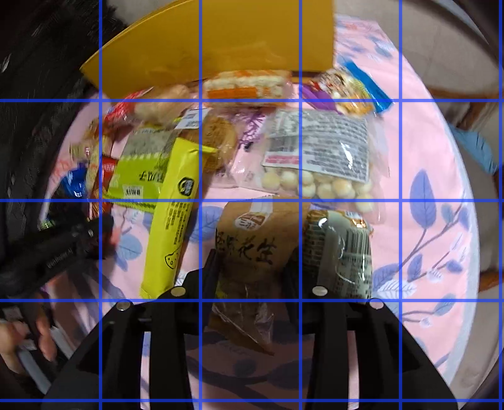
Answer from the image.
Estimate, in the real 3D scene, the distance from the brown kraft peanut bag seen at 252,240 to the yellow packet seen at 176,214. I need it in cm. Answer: About 5.4 centimetres, straight-line.
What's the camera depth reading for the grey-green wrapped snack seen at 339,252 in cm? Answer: Estimated at 9.6 centimetres.
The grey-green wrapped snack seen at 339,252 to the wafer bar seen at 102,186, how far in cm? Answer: Roughly 22.8 centimetres.
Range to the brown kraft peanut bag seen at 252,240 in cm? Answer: It's 10.8 centimetres away.
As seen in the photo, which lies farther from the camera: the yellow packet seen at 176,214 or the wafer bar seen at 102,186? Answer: The wafer bar is deeper.
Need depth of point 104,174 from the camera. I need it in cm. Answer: It's about 17.1 centimetres away.
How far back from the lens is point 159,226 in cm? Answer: The depth is 12.0 centimetres.
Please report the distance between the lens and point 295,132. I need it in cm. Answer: It's roughly 13.1 centimetres from the lens.
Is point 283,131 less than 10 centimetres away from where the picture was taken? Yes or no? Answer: no
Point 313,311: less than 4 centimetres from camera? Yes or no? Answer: no
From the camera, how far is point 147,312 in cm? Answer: Around 6.8 centimetres.
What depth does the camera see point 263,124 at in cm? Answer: Maybe 16.6 centimetres.
